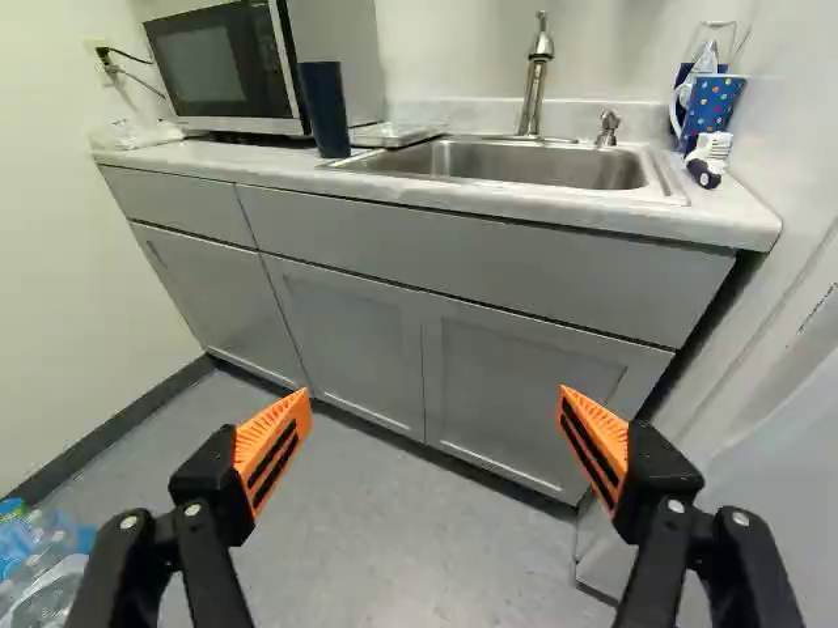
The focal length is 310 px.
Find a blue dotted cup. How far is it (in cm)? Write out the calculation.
Location: (716, 92)
Endpoints: (690, 99), (726, 125)
Apparent span = √((726 − 690)² + (125 − 99)²) = 44 px
Physical span ≈ 8.4 cm
Depth = focal length × physical span / apparent span = 310 × 8.4 / 44 = 59.2 cm
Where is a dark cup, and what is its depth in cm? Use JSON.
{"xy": [318, 75], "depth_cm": 55.9}
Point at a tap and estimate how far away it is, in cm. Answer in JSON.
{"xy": [542, 52], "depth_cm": 54.9}
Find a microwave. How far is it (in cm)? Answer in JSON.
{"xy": [228, 55], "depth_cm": 67.0}
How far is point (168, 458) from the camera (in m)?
0.913
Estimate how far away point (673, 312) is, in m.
0.412
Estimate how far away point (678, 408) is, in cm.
45.4
